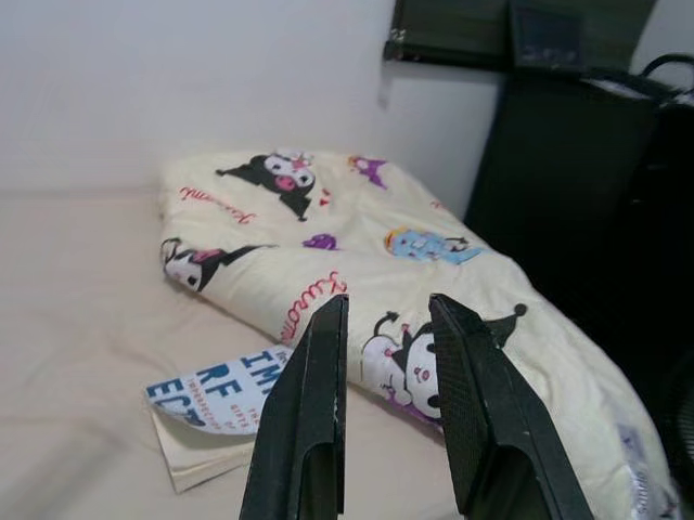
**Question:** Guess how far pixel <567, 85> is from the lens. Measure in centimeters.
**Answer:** Roughly 103.5 centimetres.

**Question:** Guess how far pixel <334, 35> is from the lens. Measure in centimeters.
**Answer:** Roughly 100.5 centimetres.

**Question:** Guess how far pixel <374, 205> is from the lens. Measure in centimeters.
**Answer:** Roughly 99.0 centimetres.

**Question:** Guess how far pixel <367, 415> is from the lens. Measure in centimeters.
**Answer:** Roughly 57.0 centimetres.

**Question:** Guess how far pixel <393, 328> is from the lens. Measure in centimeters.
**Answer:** Roughly 57.6 centimetres.

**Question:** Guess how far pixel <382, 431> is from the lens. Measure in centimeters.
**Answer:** Roughly 55.4 centimetres.

